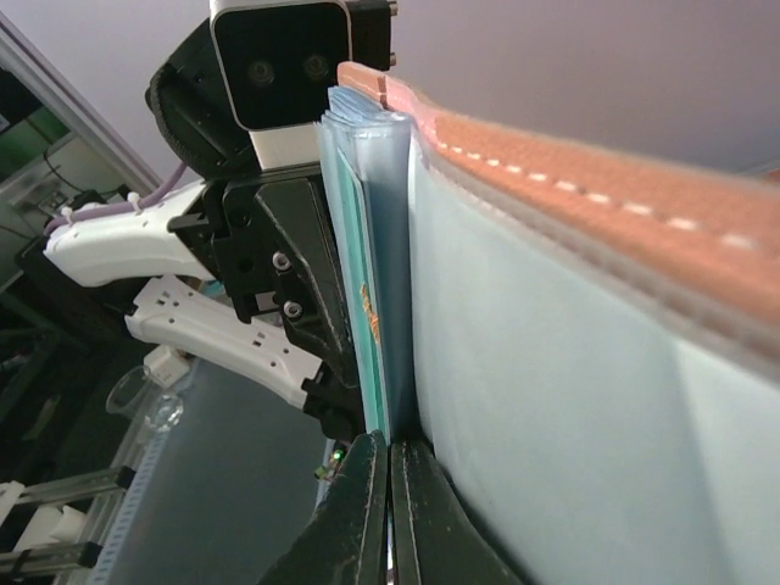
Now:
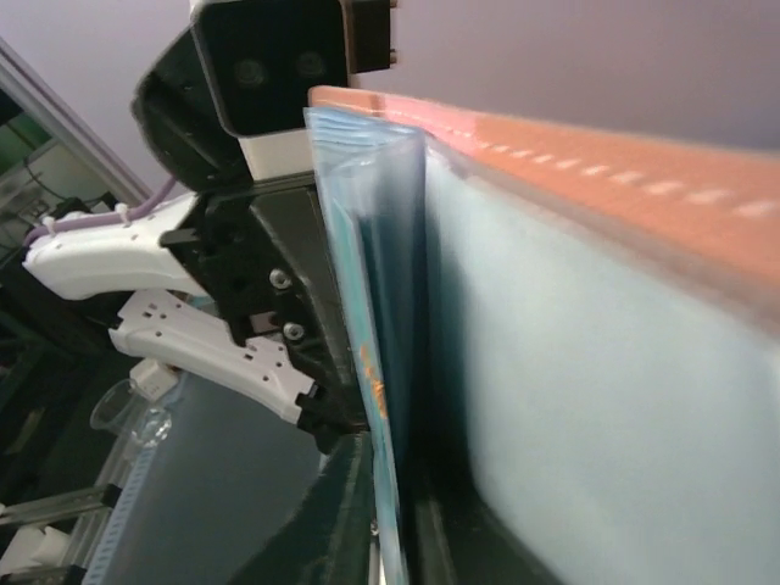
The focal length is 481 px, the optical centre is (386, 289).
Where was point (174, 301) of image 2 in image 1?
[187, 289]
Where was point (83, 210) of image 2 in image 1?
[99, 201]
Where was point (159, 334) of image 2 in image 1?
[171, 321]
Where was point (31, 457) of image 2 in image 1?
[47, 443]
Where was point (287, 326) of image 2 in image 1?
[286, 304]
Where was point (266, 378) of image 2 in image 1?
[273, 364]
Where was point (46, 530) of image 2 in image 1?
[64, 509]
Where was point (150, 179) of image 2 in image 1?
[162, 171]
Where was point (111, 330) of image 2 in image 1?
[127, 317]
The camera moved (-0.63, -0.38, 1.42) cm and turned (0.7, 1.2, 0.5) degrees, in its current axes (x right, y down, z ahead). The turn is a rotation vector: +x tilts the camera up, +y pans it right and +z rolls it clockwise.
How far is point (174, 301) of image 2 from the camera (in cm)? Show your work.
Match in image 1: (187, 289)
Lens distortion: small
Corrected for the turn = (187, 289) rotated by (-0.7, -1.2, -0.5) degrees = (175, 297)
Parallax in y = 297 − 301 = -4 px, too small to triangulate
Estimated depth ≈ 46.2 cm
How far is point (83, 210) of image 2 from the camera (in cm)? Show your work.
Match in image 1: (99, 201)
Lens distortion: small
Corrected for the turn = (99, 201) rotated by (-0.7, -1.2, -0.5) degrees = (85, 209)
Parallax in x = 85 − 83 = 2 px, too small to triangulate
Estimated depth ≈ 42.3 cm
